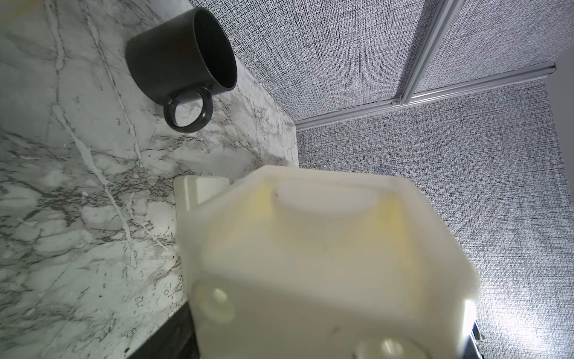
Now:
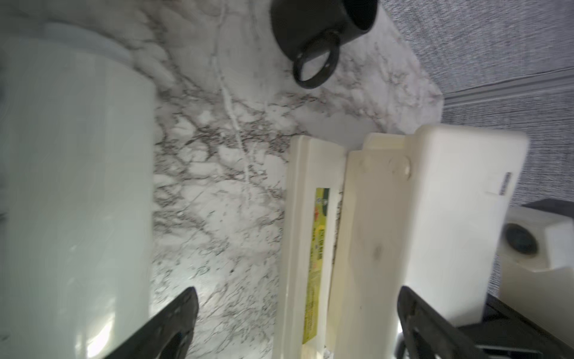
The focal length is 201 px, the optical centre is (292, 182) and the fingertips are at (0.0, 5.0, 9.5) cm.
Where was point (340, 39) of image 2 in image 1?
[211, 93]
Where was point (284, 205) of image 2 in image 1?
[178, 249]
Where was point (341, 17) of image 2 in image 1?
[208, 76]
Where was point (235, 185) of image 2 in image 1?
[114, 247]
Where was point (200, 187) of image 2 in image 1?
[60, 265]
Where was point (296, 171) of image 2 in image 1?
[186, 211]
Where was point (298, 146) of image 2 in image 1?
[184, 186]
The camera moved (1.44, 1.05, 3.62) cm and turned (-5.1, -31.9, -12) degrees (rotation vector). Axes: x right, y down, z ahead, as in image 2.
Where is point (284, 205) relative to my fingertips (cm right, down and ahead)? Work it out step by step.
Same point in image 1: (178, 249)
Lens distortion: small
Corrected for the turn = (178, 249) rotated by (5.1, 31.9, 12) degrees = (293, 211)
Disparity in x = 293 - 284 = 9 px, too small to triangulate
Depth ≈ 28.1 cm
Right of the camera ≈ -1.2 cm
Down from the camera ≈ 2.9 cm
From the fingertips = (right, down, depth) - fingertips = (-1.2, 2.9, 28.1) - (0.0, 5.0, 9.5) = (-1.2, -2.1, 18.6) cm
Between the fingers? no
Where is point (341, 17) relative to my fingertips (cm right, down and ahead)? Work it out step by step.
Same point in image 1: (208, 76)
Lens distortion: small
Corrected for the turn = (208, 76) rotated by (5.1, 31.9, 12) degrees = (349, 53)
Disparity in y = 53 - 17 = 36 px
Pixels from centre = 53 - 182 = -129 px
Depth = (focal length × move down - pixels from centre × move ahead) / disparity = (201 × 1.05 - (-129) × 3.62) / 36 = (211.05 - (-466.98)) / 36 = 678.03 / 36 = 18.8 cm
Right of the camera ≈ 4.6 cm
Down from the camera ≈ -14.5 cm
From the fingertips = (right, down, depth) - fingertips = (4.6, -14.5, 18.8) - (0.0, 5.0, 9.5) = (4.6, -19.5, 9.3) cm
Between the fingers? no
